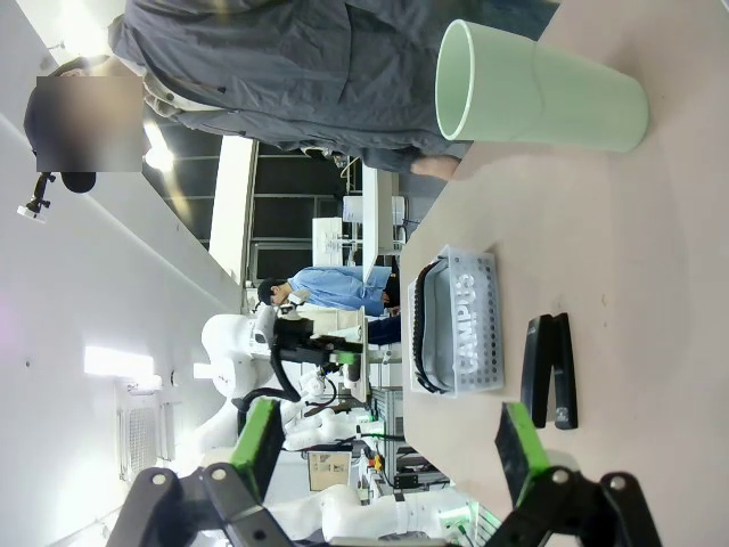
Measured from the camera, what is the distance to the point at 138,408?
264.7 centimetres

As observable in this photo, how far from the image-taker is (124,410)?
2447 mm

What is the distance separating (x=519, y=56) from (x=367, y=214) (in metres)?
1.865

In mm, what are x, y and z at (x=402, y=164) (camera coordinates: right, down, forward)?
(78, -246, 824)

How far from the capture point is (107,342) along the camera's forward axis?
2386mm

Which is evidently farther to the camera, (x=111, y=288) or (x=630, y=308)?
(x=111, y=288)

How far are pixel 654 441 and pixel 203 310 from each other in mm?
4577

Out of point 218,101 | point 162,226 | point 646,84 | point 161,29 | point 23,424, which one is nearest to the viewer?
point 646,84

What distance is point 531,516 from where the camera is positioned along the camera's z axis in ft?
0.252

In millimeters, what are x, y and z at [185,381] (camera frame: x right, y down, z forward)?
(-1728, 938, 3608)

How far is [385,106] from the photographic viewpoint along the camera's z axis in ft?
2.174

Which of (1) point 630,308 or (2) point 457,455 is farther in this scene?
(2) point 457,455

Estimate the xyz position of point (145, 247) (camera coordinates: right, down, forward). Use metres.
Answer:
(-1.829, -0.295, 3.072)

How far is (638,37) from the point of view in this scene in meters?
0.239

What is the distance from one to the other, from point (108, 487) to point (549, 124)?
2871 millimetres

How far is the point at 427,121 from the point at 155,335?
10.353ft

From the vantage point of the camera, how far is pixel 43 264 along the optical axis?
1784mm

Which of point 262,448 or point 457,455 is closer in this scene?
point 262,448

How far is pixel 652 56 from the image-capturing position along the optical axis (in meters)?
0.230

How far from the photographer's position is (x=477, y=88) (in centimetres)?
22.8

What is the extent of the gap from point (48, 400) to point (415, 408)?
194.0cm

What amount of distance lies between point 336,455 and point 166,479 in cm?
313.2

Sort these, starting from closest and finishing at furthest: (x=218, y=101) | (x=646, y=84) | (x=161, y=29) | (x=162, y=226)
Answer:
(x=646, y=84), (x=161, y=29), (x=218, y=101), (x=162, y=226)
